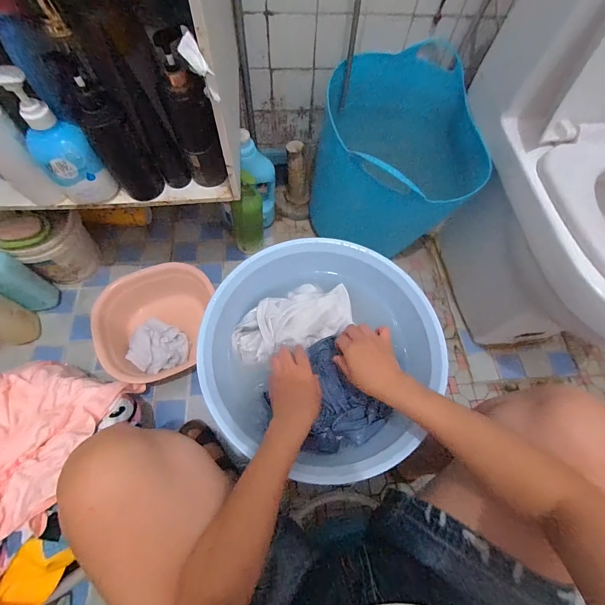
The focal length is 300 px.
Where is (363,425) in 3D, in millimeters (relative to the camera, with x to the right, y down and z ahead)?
(102, 206, 503)

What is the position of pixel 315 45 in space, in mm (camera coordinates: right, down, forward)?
(32, -624, 729)

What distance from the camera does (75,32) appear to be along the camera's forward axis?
0.391 m

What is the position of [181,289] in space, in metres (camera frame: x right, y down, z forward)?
(-0.336, -0.036, 0.839)

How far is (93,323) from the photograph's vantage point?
0.682m

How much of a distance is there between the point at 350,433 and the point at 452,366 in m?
0.468

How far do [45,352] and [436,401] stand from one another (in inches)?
37.05

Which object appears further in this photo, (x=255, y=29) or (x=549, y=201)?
(x=255, y=29)

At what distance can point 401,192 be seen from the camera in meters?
0.815

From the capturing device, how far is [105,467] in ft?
0.954

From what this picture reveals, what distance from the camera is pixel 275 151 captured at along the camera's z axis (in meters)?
0.985

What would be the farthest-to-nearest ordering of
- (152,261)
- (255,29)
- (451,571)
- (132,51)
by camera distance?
(152,261)
(255,29)
(132,51)
(451,571)

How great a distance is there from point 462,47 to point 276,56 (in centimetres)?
45.7

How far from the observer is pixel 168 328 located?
2.450 ft

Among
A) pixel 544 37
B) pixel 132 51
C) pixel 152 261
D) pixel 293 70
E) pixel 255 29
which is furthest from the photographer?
pixel 152 261

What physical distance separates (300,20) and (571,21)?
1.709 ft

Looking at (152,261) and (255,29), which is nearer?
(255,29)

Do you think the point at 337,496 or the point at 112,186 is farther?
the point at 337,496

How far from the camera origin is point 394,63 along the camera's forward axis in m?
0.768

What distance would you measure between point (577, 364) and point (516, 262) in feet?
1.511

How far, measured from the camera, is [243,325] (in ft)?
1.865

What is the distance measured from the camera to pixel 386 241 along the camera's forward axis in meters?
0.915
